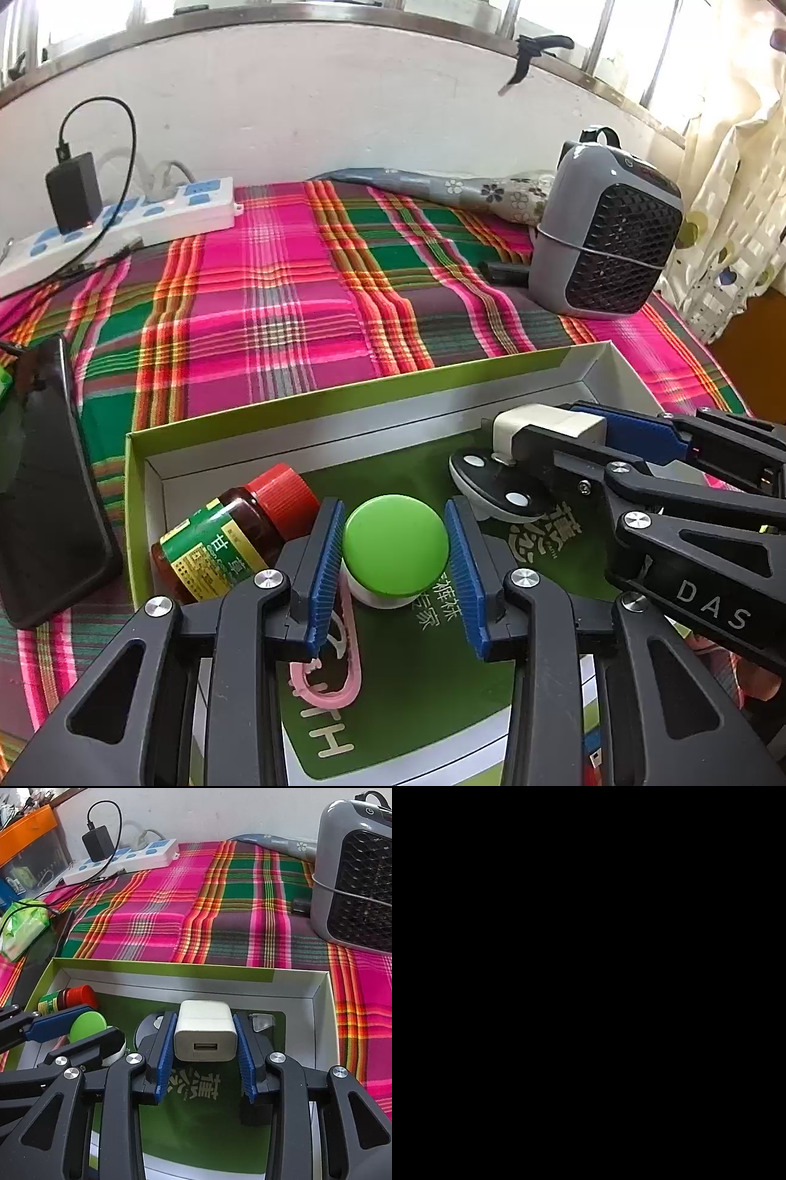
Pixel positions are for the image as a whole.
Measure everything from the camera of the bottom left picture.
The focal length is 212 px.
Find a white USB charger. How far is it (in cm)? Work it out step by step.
Location: (204, 1036)
Edges: (175, 1031), (236, 1031)
Apparent span = 236 - 175 = 61 px
Physical span ~ 3.0 cm
Depth = focal length * physical span / apparent span = 212 * 3.0 / 61 = 10.4 cm
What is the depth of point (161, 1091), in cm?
6.9
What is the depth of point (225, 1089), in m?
0.117
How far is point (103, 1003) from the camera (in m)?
0.171
